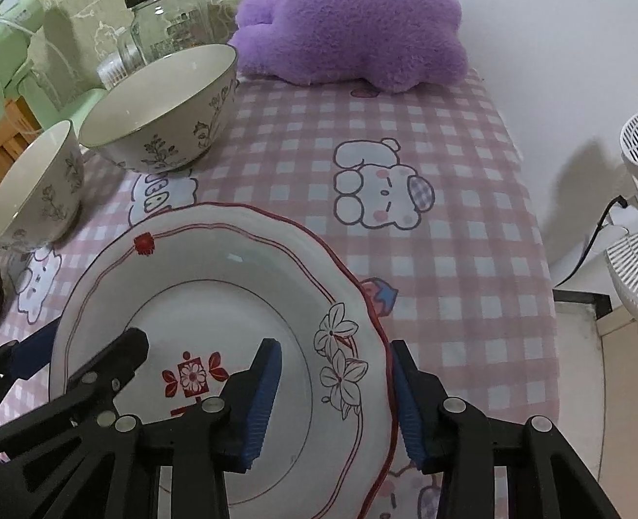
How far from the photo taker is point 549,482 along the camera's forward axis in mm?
38

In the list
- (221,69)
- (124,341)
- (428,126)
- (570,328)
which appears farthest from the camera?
(570,328)

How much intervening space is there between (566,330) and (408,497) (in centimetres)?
107.0

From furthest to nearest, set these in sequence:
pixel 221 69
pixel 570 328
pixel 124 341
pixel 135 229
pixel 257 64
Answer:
pixel 570 328 > pixel 257 64 > pixel 221 69 > pixel 135 229 > pixel 124 341

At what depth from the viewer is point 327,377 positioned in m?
0.116

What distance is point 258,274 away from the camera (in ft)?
0.443

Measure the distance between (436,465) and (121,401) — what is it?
156mm

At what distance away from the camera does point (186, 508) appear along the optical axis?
4.0 centimetres

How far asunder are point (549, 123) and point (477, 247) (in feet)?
1.101

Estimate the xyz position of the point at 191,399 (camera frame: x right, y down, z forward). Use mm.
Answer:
(-63, 67, 127)

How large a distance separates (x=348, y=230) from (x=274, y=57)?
0.182 metres

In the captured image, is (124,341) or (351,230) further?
(351,230)

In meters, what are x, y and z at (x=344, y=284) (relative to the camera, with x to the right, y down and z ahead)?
(0.010, 0.010, 0.114)

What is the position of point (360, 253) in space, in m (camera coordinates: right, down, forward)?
(0.022, -0.003, 0.160)

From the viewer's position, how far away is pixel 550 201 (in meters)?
0.432

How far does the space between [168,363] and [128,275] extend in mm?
51

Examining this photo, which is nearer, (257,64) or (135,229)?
(135,229)

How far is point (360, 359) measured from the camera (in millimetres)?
104

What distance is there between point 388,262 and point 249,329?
79 mm

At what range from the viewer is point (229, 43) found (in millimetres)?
235

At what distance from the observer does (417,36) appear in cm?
18.6

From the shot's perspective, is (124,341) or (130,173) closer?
(124,341)

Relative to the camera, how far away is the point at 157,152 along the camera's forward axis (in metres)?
0.155
